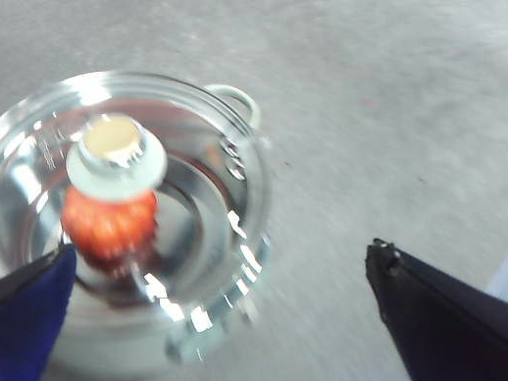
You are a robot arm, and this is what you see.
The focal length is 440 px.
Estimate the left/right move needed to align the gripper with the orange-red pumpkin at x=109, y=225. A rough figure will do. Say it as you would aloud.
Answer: Left ten centimetres.
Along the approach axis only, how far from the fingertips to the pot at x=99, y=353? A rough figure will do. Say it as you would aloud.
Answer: Fifteen centimetres.
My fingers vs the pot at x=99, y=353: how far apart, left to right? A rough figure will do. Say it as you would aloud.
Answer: Left nine centimetres.
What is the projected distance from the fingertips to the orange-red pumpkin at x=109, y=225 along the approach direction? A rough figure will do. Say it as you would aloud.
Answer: Twenty-two centimetres.
